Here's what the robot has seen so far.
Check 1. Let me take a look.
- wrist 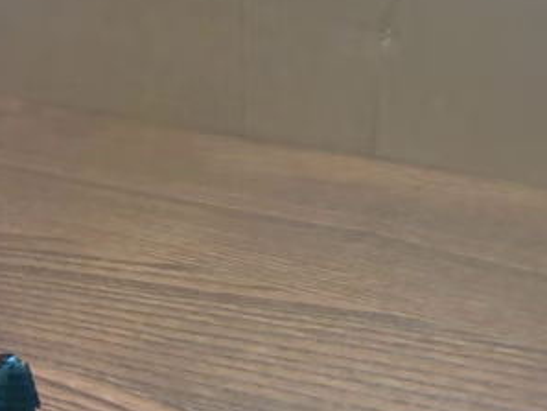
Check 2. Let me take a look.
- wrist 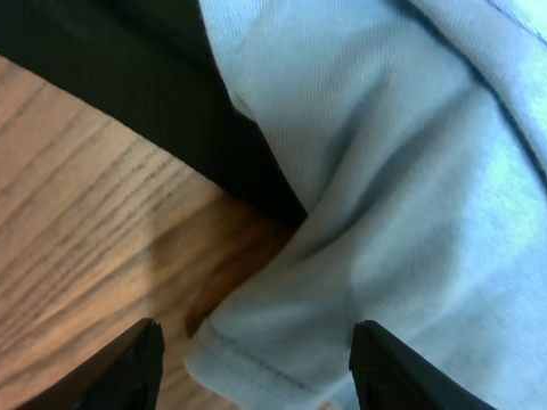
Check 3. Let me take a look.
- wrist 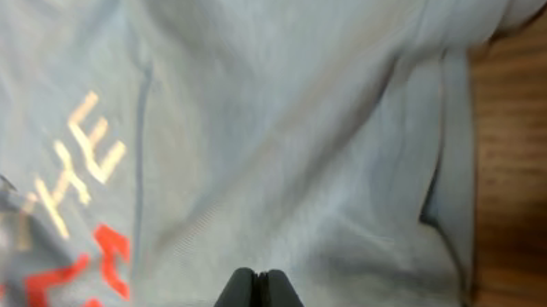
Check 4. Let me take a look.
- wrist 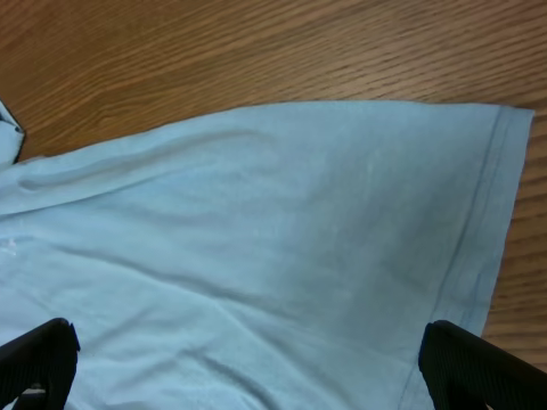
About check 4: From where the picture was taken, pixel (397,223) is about 235mm away.
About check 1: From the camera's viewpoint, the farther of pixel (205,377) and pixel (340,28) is pixel (340,28).
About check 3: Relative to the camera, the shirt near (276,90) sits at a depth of 134mm.
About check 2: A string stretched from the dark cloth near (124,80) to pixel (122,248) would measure 51mm.
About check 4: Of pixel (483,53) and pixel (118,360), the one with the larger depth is pixel (118,360).
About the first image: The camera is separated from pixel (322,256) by 467mm.
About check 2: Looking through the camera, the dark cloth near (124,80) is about 103mm away.
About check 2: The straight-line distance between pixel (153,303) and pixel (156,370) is 30mm.
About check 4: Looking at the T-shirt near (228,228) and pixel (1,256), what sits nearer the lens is the T-shirt near (228,228).
